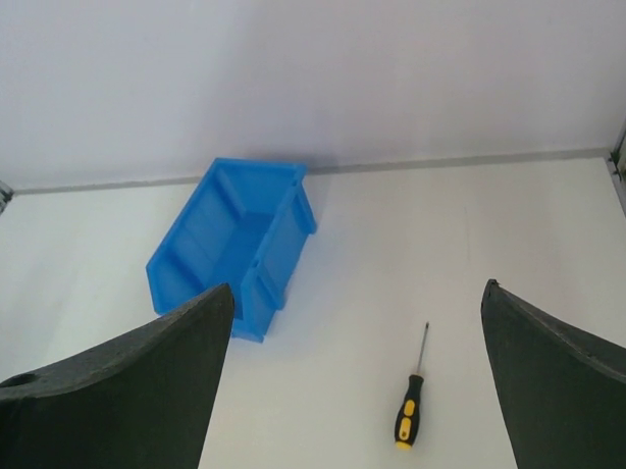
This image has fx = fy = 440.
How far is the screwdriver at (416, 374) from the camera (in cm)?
54.5
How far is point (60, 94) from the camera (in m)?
0.696
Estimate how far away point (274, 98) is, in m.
0.674
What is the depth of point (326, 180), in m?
0.753
